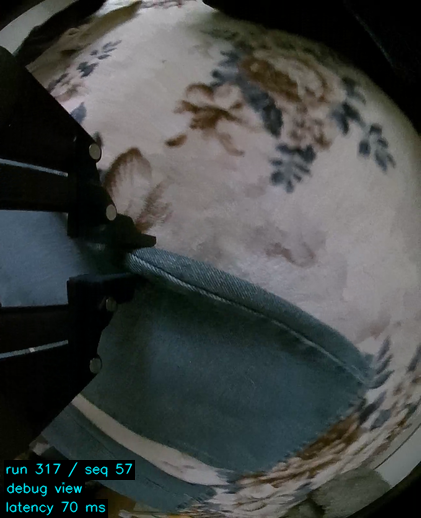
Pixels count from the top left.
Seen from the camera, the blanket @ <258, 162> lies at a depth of 11.2 centimetres.
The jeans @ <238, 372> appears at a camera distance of 10.0 centimetres.
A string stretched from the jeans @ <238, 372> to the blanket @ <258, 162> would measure 13.0 centimetres.
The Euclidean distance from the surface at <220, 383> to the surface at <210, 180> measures 12.4 centimetres.
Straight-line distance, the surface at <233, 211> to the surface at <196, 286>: 5.1 centimetres.
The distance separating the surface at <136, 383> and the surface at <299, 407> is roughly 11.6 centimetres.
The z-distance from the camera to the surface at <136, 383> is 10.6 centimetres.
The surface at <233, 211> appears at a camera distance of 11.6 centimetres.
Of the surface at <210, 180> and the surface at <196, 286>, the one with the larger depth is the surface at <210, 180>.
